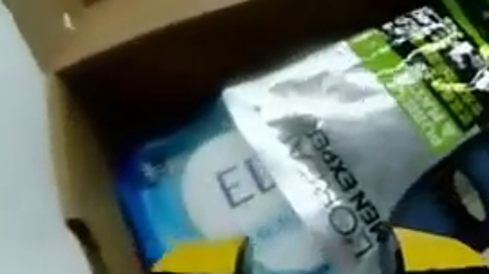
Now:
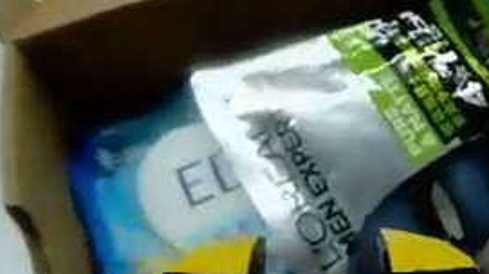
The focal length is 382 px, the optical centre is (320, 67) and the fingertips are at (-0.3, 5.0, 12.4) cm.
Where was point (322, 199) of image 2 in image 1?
[352, 192]
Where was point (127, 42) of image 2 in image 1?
[161, 62]
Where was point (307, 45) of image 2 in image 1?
[328, 52]
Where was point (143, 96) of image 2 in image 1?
[180, 111]
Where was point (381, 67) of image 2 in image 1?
[399, 65]
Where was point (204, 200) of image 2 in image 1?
[244, 201]
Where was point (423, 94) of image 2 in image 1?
[440, 87]
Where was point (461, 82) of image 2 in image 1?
[477, 71]
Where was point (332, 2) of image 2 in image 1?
[350, 6]
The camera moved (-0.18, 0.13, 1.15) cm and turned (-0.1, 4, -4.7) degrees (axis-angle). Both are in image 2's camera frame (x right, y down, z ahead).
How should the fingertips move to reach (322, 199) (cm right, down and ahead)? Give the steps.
Same point in image 1: (352, 192)
Lens distortion: small
With the camera's turn undone = (352, 192) rotated by (0.1, -4, 4.7) degrees = (315, 192)
Shift in x = 315 - 322 = -7 px, too small to triangulate
Estimated depth ~ 13.5 cm
Right of the camera ~ 0.1 cm
Down from the camera ~ 4.9 cm
Offset = (right, down, depth) - fingertips = (0.1, 4.9, 13.5) - (-0.3, 5.0, 12.4) = (0.4, -0.1, 1.1) cm
Between the fingers? maybe
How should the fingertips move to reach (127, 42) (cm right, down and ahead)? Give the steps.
Same point in image 1: (161, 62)
Lens distortion: too large to triangulate
Estimated depth ~ 12.9 cm
Right of the camera ~ -7.2 cm
Down from the camera ~ -0.9 cm
Offset = (right, down, depth) - fingertips = (-7.2, -0.9, 12.9) - (-0.3, 5.0, 12.4) = (-6.9, -5.9, 0.5) cm
Between the fingers? no
